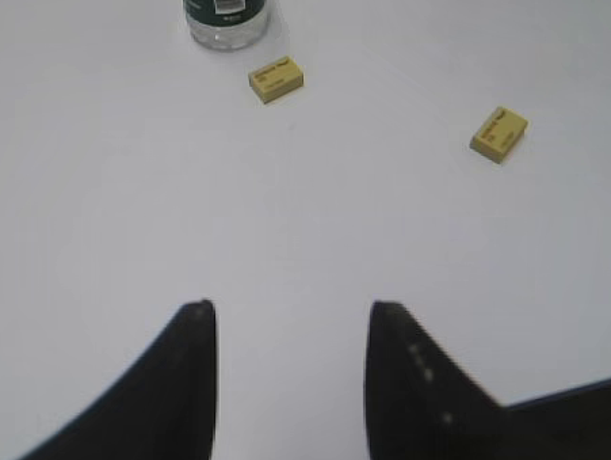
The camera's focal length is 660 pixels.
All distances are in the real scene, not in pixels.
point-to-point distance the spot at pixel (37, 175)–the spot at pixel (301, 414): 22 cm
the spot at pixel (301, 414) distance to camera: 34 cm
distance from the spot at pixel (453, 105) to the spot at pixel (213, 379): 36 cm
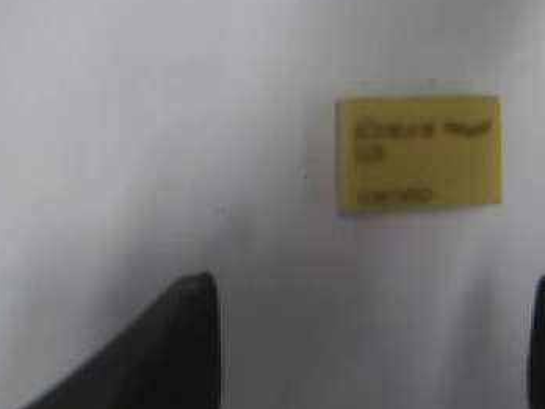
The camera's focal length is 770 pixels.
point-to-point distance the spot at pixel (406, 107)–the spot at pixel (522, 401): 7 cm
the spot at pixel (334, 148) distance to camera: 15 cm
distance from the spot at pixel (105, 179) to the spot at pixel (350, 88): 5 cm
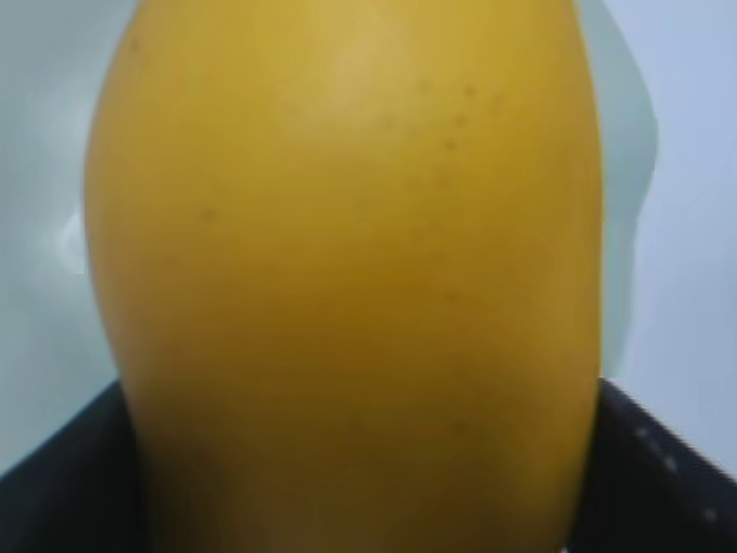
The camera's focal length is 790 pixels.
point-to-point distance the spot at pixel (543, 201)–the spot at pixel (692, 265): 21 cm
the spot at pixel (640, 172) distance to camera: 23 cm
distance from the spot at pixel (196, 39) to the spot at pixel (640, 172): 19 cm
